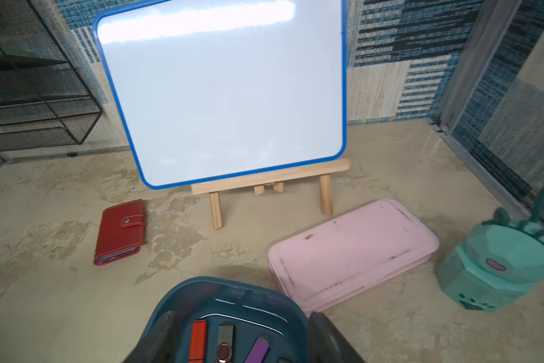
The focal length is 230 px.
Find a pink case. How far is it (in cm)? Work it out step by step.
Location: (353, 249)
Opposite edges: (278, 286), (419, 220)
Apparent span = sqrt((419 - 278)^2 + (286 - 220)^2) = 156 px
Actual span: about 20.5 cm
Distance from the camera = focal length * actual span / apparent span = 230 * 20.5 / 156 = 30.2 cm
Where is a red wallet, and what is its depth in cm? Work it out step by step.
Location: (120, 230)
Opposite edges: (117, 260), (126, 202)
Apparent span = sqrt((126 - 117)^2 + (260 - 202)^2) = 59 px
Actual span: about 10.6 cm
Distance from the camera = focal length * actual span / apparent span = 230 * 10.6 / 59 = 41.3 cm
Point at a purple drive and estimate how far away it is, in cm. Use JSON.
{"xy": [254, 360], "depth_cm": 24.3}
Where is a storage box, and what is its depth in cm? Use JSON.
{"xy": [224, 286], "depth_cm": 24.9}
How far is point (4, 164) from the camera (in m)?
0.674
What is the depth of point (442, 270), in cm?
26.7
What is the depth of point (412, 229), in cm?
29.0
